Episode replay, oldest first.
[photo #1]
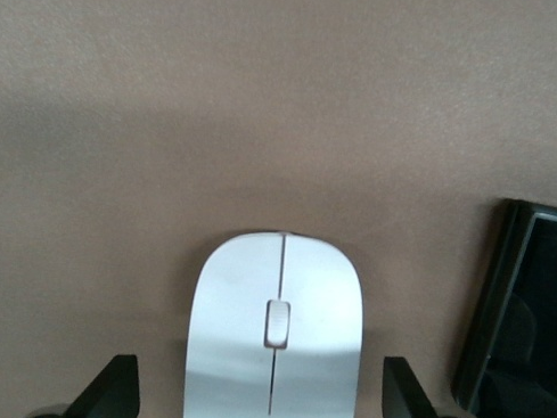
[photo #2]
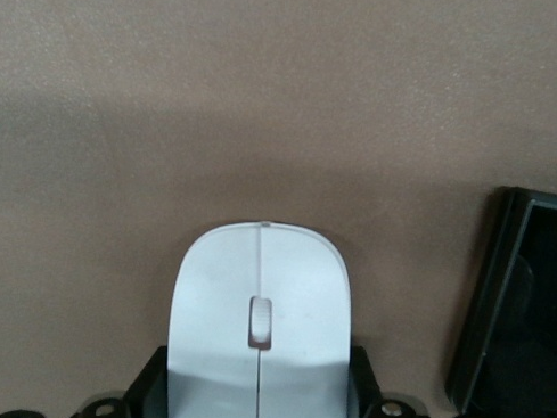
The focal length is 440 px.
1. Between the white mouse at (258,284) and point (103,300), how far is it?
Approx. 5.7 cm
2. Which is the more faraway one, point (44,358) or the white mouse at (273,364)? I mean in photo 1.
Point (44,358)
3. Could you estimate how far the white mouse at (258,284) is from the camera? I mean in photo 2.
Approx. 13.4 cm
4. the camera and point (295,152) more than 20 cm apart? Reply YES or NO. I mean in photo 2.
NO
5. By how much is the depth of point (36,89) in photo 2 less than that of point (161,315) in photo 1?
2.1 cm
